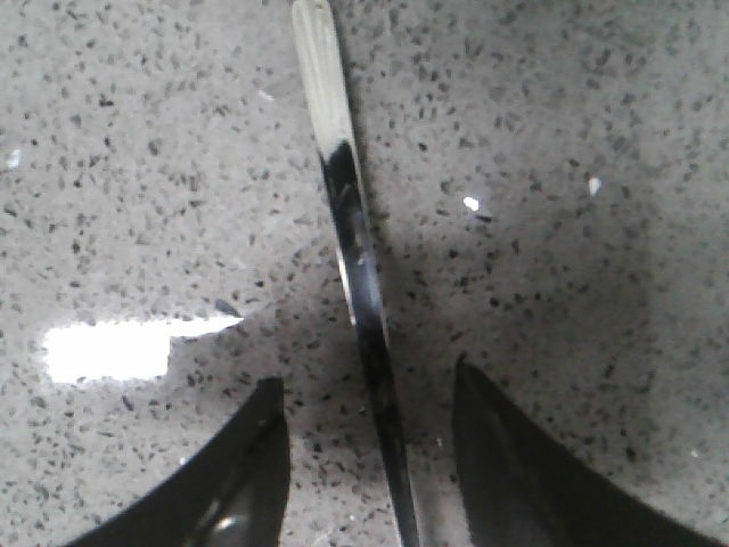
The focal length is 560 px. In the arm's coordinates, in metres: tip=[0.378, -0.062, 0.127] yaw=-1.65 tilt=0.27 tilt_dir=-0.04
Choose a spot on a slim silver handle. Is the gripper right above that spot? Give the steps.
Slim silver handle: pixel (354, 286)
Going straight down, the gripper lands at: (375, 390)
Offset right in the image ≈ -0.004 m
Offset up in the image ≈ 0.025 m
Image right, in the arm's axes = (cos(yaw), sin(yaw)) = (cos(-1.65), sin(-1.65)) = (-0.079, -0.997)
Image up, in the arm's axes = (-sin(yaw), cos(yaw)) = (0.997, -0.079)
Move = offset right × image right + offset up × image up = -0.004 × (-0.079, -0.997) + 0.025 × (0.997, -0.079) = (0.025, 0.002) m
Target = tip + move = (0.378, -0.062) + (0.025, 0.002) = (0.403, -0.060) m
Distance to move = √(0.025² + 0.002²) = 0.025 m
Lined up (within 0.02 m)? 0.025 ≥ 0.02, so no
